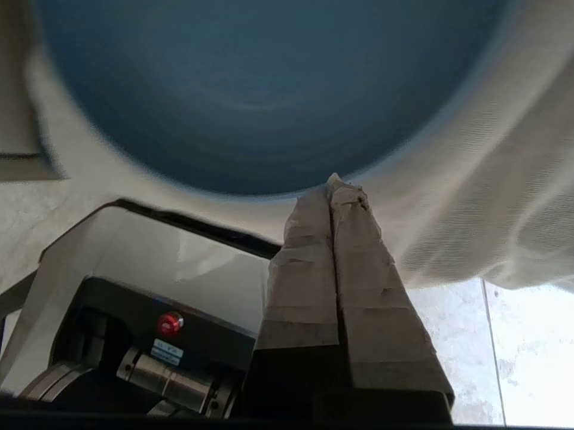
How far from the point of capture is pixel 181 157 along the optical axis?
0.179 metres

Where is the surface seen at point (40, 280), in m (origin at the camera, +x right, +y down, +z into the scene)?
(-0.349, 0.094, 0.553)

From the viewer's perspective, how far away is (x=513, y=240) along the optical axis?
16.4 cm

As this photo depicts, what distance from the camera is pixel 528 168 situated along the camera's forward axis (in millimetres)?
151

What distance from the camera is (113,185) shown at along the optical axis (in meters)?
0.217

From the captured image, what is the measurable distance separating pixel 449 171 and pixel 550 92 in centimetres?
4.5

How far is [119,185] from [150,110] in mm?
52

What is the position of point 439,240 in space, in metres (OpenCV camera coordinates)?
(0.070, 0.012, 0.174)

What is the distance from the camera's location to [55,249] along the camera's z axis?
0.541m

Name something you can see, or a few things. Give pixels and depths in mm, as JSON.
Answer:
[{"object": "plate", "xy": [259, 90], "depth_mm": 177}]

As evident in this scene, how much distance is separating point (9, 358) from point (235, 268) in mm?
386

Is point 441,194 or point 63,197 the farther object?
point 63,197

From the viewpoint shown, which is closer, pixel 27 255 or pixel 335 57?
pixel 335 57

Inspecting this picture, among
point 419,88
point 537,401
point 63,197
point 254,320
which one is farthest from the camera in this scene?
point 63,197

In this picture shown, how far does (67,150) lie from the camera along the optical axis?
210 mm

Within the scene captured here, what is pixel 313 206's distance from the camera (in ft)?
0.383

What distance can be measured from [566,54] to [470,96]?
0.113 ft

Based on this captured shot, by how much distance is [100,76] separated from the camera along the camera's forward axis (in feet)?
0.595
